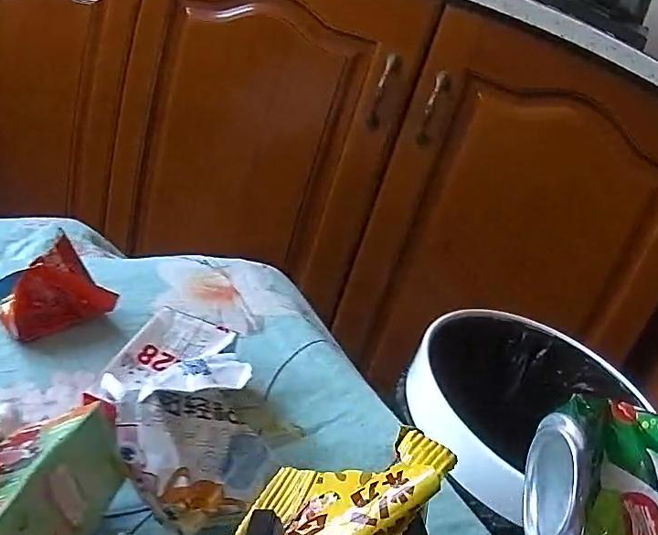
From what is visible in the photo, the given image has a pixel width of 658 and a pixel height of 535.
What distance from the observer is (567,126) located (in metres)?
0.73

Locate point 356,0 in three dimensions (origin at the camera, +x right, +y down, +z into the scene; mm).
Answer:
(37, -379, 746)

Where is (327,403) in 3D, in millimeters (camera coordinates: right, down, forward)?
(-1, 79, 329)

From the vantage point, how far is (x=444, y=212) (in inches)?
32.64

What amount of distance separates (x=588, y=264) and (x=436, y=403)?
568mm

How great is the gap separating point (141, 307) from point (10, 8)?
2.888ft

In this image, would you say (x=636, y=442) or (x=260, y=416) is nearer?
(x=636, y=442)

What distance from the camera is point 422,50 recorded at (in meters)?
0.75

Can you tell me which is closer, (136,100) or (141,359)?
(141,359)

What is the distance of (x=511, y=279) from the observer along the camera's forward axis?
2.744ft

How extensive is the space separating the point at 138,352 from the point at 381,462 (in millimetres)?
143

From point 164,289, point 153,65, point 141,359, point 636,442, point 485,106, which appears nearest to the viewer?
point 636,442

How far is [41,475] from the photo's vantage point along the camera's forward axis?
0.16 m

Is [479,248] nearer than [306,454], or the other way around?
[306,454]

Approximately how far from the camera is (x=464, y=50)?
28.88 inches

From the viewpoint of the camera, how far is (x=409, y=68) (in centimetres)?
76.4

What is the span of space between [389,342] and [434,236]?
7.80 inches

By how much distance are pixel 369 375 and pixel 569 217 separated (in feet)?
1.39

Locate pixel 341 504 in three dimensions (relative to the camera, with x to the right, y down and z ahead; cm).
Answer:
(0.2, 4.8, 11.0)

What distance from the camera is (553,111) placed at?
2.394 feet

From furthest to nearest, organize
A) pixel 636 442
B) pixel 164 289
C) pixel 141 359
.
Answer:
pixel 164 289 → pixel 141 359 → pixel 636 442

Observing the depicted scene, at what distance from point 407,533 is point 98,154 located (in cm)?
97.9

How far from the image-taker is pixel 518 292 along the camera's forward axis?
2.758ft
